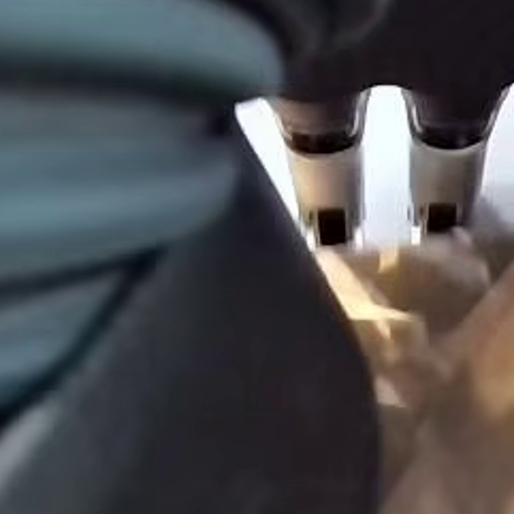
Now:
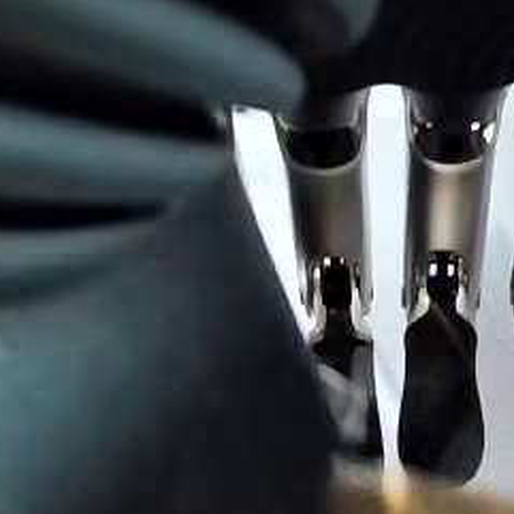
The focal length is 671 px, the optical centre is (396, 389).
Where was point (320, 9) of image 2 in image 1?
on the gripper
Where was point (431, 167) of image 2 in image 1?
on the gripper
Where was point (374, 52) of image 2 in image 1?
on the gripper
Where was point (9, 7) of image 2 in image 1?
on the gripper
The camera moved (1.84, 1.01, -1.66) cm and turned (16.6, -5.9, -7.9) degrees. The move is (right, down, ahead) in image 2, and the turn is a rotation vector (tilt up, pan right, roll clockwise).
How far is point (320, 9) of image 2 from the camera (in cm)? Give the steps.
Same point in image 1: it moves with the camera, so can't triangulate
Estimated depth ≈ 6.0 cm
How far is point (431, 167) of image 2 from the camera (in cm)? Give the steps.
Same point in image 1: it moves with the camera, so can't triangulate
Estimated depth ≈ 12.8 cm
